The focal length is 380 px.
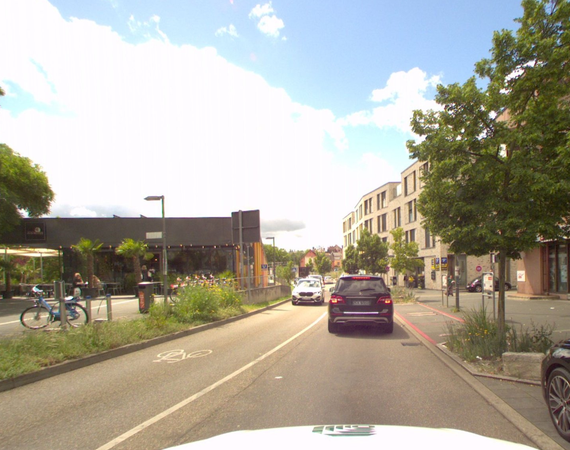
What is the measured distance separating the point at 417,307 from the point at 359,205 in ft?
168

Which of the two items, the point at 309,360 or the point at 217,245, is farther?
the point at 217,245

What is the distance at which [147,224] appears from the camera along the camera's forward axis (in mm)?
23448

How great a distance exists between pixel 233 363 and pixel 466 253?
4848 mm

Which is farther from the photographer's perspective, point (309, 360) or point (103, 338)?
point (103, 338)

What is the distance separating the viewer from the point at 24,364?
651 centimetres

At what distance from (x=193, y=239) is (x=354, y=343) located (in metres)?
16.2

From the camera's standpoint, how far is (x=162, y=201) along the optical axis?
555 inches

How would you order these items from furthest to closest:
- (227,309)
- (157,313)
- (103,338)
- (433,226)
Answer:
(227,309) → (157,313) → (103,338) → (433,226)

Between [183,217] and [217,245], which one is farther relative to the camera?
[217,245]

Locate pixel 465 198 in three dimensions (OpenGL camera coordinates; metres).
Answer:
(3.40, 0.50, -6.95)

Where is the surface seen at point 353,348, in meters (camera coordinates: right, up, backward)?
(1.59, -2.79, -8.42)

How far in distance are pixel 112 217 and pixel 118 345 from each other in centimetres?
1653

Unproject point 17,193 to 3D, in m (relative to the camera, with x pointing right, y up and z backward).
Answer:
(-11.58, 1.18, -19.17)

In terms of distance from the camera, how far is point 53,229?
23284 mm

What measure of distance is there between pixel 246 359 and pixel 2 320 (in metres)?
10.3

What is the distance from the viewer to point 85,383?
627 centimetres

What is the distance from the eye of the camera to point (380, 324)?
34.8 ft

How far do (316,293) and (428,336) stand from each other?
13.3 meters

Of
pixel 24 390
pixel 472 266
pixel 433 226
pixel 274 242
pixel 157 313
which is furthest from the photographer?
pixel 472 266

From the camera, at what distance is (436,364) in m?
6.52

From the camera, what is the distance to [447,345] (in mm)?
7494

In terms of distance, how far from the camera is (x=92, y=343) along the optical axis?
8.12 m
